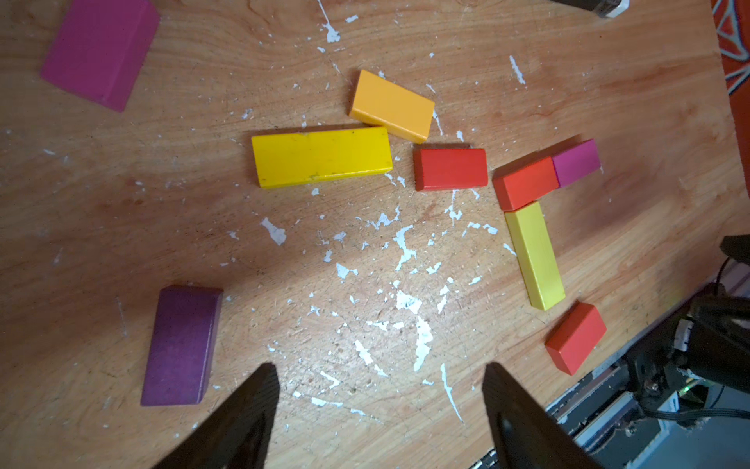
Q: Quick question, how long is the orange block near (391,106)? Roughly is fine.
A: 6 cm.
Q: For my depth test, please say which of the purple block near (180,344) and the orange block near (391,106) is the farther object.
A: The orange block.
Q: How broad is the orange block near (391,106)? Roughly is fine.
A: 3 cm.
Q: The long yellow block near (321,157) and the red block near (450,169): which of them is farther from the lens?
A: The red block.
